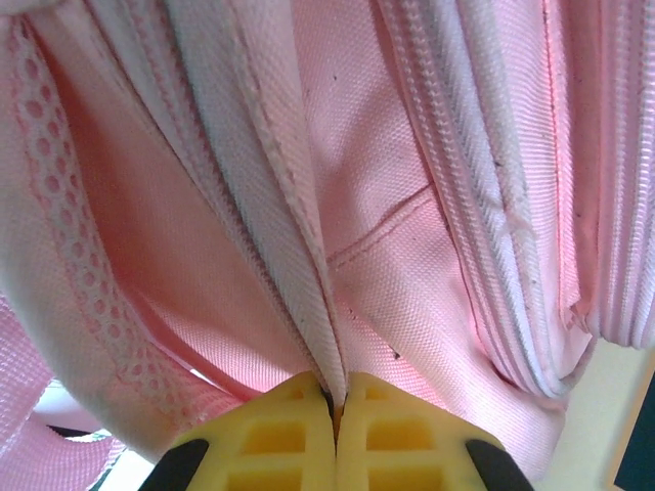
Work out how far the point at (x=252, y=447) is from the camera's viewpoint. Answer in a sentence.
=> Looking through the camera, the point at (x=252, y=447) is about 68 millimetres away.
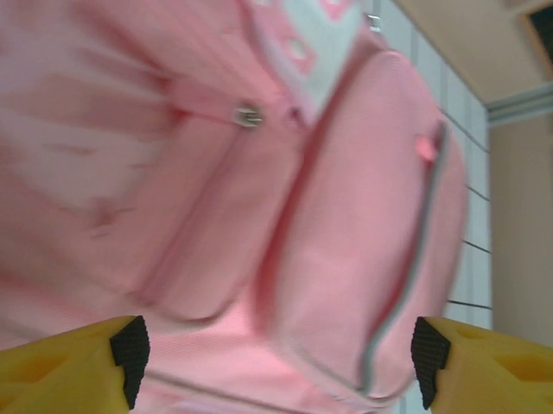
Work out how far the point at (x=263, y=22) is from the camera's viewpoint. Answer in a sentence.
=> Looking through the camera, the point at (x=263, y=22) is about 171 millimetres away.
